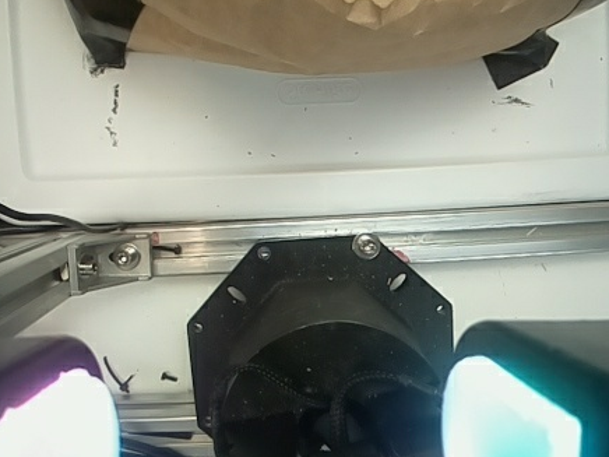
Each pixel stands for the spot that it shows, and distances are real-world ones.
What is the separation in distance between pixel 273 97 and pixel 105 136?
0.359 feet

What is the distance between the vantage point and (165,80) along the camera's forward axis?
0.925 ft

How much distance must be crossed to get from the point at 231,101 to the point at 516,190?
0.191 metres

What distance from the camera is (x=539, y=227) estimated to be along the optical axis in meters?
0.305

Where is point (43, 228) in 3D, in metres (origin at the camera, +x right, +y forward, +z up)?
(-0.165, 0.278, -0.001)

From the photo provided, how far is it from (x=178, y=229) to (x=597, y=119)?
0.930 ft

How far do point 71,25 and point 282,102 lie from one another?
0.478 ft

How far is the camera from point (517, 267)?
1.005 ft

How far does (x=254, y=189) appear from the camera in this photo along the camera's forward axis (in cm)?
28.7

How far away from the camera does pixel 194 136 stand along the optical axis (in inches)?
11.19

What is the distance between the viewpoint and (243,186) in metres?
0.286

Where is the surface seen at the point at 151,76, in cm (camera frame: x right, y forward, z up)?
(-9.7, 28.1, 9.7)

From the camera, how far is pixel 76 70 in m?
0.276

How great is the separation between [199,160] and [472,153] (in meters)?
0.175

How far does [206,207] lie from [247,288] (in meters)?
0.057

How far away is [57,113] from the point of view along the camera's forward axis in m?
0.276

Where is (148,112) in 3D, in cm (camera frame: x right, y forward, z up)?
(-9.8, 28.1, 7.3)

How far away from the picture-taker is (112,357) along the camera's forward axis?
0.286 meters
